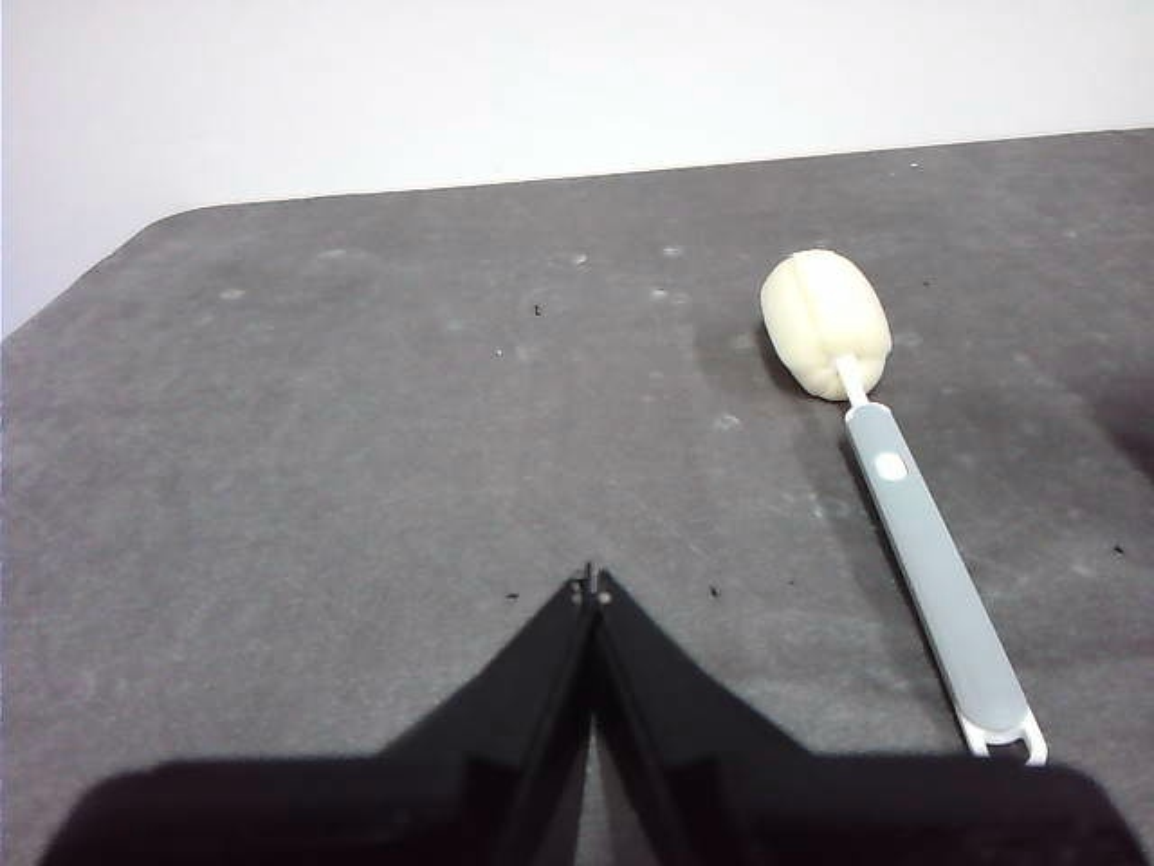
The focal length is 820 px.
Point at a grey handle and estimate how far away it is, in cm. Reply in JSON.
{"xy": [987, 695], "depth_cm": 23.3}
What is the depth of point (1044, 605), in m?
0.273
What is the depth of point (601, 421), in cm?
39.0
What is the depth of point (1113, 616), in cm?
26.7
